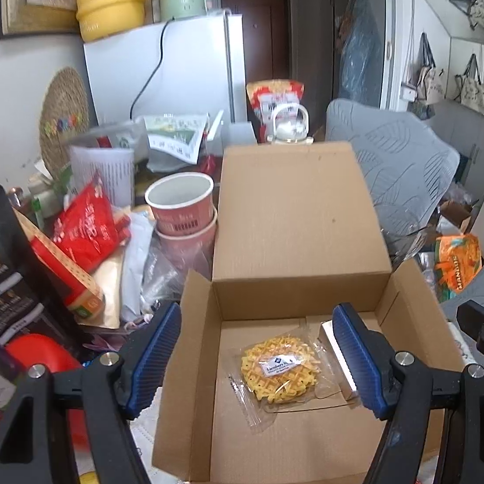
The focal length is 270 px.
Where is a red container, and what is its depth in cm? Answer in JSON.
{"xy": [171, 196], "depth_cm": 34.8}
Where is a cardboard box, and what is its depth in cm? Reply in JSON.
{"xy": [300, 243], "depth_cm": 34.1}
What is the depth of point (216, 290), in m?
0.326
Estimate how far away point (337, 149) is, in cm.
43.7
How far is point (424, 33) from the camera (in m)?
1.184
